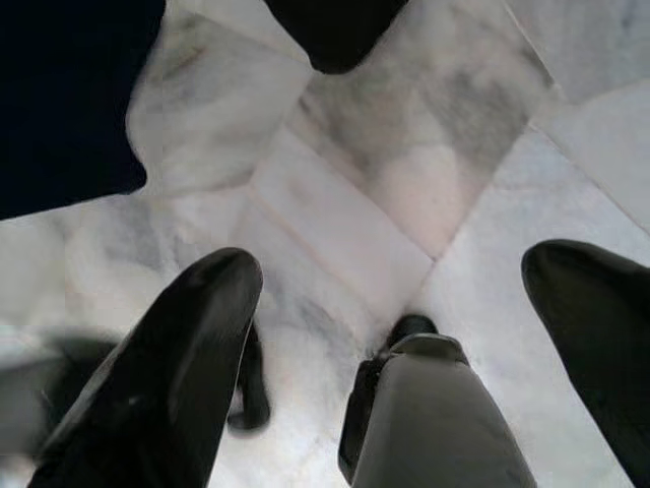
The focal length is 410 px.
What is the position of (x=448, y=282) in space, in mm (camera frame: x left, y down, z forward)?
(-165, 61, 560)

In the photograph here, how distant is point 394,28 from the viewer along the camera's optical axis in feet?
1.89

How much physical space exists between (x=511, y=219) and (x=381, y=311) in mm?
212

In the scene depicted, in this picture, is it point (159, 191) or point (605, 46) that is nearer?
point (605, 46)

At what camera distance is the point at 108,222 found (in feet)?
2.15

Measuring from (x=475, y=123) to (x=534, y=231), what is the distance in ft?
0.53

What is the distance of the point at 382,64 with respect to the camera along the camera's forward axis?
579mm

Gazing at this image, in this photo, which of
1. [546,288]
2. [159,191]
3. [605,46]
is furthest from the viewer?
[159,191]

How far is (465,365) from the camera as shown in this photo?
0.946ft

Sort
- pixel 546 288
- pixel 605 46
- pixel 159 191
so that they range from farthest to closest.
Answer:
pixel 159 191
pixel 605 46
pixel 546 288

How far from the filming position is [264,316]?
1.998ft

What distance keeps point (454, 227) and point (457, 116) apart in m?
0.15

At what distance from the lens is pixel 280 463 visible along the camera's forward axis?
0.60 meters

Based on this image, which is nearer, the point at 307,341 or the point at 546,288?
the point at 546,288

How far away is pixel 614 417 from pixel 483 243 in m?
0.51

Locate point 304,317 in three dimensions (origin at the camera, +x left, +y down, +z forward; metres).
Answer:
(0.031, 0.116, 0.598)

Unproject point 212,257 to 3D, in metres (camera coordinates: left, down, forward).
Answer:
(0.024, 0.004, 0.089)

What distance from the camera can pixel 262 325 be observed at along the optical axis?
61.0 centimetres

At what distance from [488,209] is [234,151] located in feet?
1.21

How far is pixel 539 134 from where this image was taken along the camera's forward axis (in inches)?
21.29

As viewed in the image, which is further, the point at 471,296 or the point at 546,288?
the point at 471,296

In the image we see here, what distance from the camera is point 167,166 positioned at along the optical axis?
638 mm

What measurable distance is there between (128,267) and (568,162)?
0.65 metres
